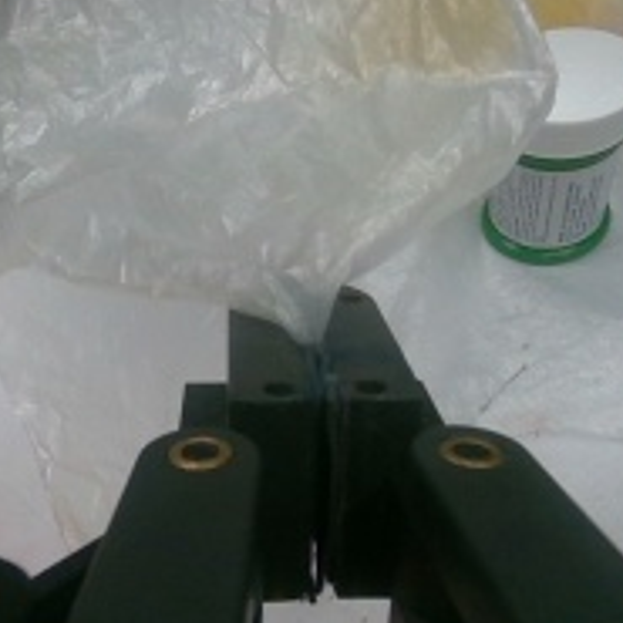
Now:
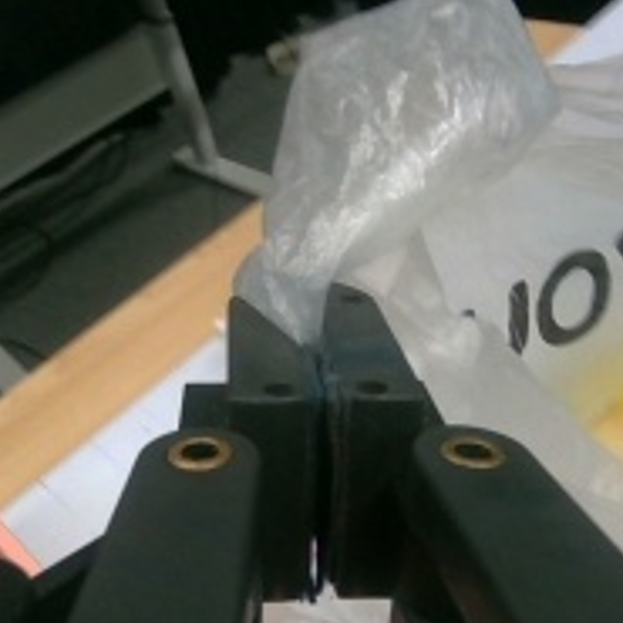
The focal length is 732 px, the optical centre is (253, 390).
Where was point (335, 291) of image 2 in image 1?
moved
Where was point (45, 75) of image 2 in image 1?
out of view
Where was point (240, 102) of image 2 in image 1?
out of view
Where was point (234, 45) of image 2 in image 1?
out of view
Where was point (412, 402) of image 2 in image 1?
on the gripper
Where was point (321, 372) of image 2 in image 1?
on the gripper
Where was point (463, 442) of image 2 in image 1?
on the gripper
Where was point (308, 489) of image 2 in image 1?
on the gripper
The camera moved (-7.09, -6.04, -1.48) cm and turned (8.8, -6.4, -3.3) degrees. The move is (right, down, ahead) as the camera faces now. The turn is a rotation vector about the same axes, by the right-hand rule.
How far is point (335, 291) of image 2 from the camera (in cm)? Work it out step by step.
Same point in image 1: it moved, so can't triangulate
Depth ≈ 12.1 cm
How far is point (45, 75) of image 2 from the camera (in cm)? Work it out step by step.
Same point in image 1: out of view, so can't triangulate
Depth ≈ 155.3 cm
